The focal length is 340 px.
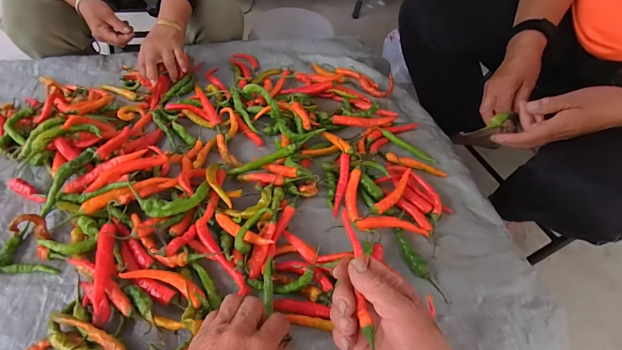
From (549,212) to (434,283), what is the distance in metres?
0.237

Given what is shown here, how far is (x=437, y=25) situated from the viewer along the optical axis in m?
0.813

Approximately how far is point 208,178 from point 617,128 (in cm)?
56.3

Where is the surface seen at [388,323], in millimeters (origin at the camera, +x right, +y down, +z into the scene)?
(61, 116, 266)

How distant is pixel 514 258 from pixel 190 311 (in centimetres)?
41.7

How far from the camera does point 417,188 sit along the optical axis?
1.718 feet

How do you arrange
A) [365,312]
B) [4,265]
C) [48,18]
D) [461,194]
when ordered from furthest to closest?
[48,18], [461,194], [4,265], [365,312]

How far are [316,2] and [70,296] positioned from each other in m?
1.934

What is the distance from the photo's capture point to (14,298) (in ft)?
1.246

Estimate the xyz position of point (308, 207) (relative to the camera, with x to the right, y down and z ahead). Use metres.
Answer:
(-0.003, 0.047, 0.496)

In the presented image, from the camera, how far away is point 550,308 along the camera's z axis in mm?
427

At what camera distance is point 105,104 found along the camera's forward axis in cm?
61.7

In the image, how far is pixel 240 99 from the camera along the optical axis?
635 mm

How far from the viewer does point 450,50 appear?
32.42 inches

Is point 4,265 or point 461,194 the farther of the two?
point 461,194

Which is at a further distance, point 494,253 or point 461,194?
point 461,194

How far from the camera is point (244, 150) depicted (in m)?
0.587

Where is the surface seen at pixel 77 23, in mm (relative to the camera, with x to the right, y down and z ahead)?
(-511, -333, 744)

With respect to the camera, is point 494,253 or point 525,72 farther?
point 525,72

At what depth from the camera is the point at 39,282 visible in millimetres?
393

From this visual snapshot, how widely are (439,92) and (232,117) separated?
55.0 cm

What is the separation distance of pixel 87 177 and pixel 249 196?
22.1 centimetres

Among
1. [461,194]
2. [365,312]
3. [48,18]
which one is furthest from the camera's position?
[48,18]
